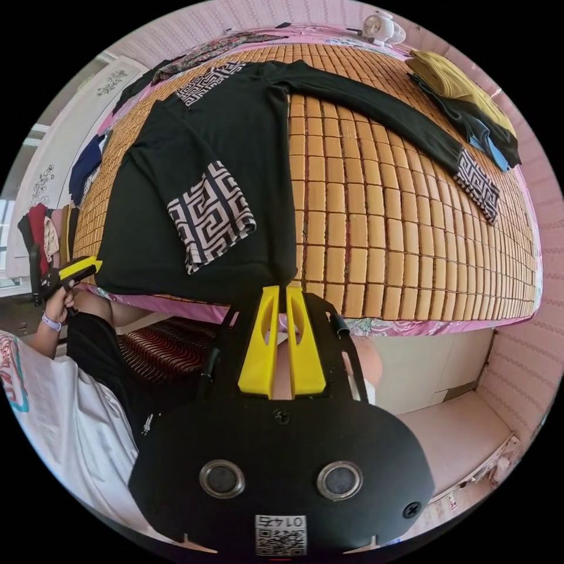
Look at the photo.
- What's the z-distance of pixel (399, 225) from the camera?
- Approximately 15.0 centimeters.
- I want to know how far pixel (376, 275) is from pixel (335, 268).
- Approximately 4.6 centimeters.
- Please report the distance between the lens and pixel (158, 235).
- Approximately 16.8 centimeters.
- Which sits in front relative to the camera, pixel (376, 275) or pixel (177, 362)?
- Pixel (376, 275).
